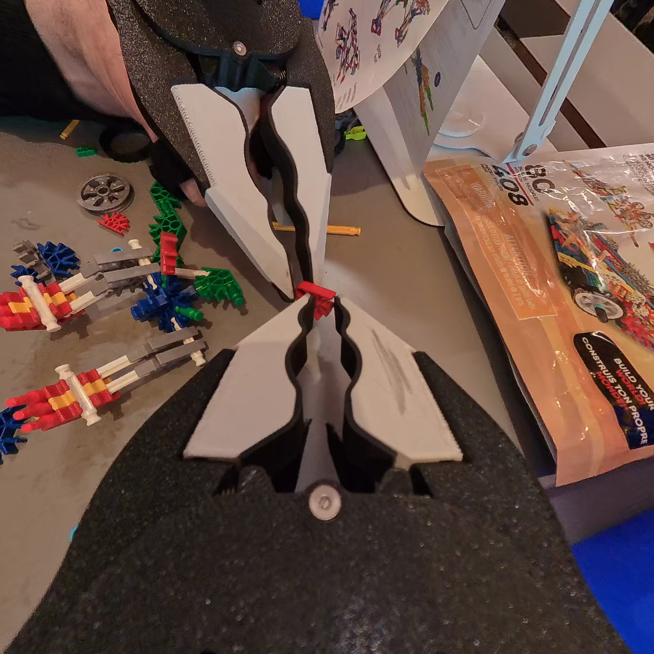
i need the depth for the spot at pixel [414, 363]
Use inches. Approximately 3.6 inches.
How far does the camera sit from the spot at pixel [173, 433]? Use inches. About 2.7 inches from the camera.
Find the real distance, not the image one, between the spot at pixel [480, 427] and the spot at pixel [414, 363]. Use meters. Roughly 0.027 meters in a straight line.
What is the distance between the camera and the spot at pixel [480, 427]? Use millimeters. That's 70 millimeters.
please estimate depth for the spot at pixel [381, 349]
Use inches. 3.8 inches from the camera.
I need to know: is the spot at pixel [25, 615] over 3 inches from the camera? yes
